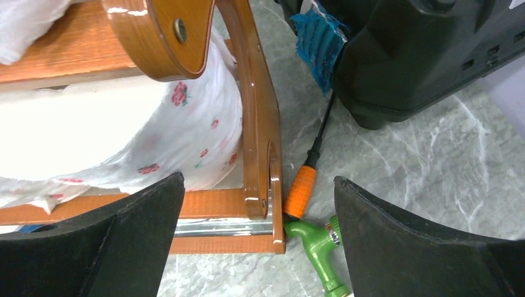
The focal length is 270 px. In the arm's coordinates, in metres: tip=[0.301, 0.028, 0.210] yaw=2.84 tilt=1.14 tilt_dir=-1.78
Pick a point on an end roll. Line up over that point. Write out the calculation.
End roll: pixel (186, 130)
Going straight down, the gripper lands at: (291, 201)
Error right in the image ≈ -0.023 m
Error up in the image ≈ 0.018 m
Image right, in the arm's axes = (cos(yaw), sin(yaw)) = (cos(2.84), sin(2.84)) = (-0.955, 0.297)
Image up, in the arm's axes = (-sin(yaw), cos(yaw)) = (-0.297, -0.955)
Move = error right · image right + error up · image up = -0.023 · (-0.955, 0.297) + 0.018 · (-0.297, -0.955) = (0.017, -0.024) m
New position = tip + move = (0.301, 0.028) + (0.017, -0.024) = (0.318, 0.004) m
Length of the move = √(0.017² + (-0.024)²) = 0.029 m
Lined up to begin with (within 0.02 m)? 0.029 ≥ 0.02, so no
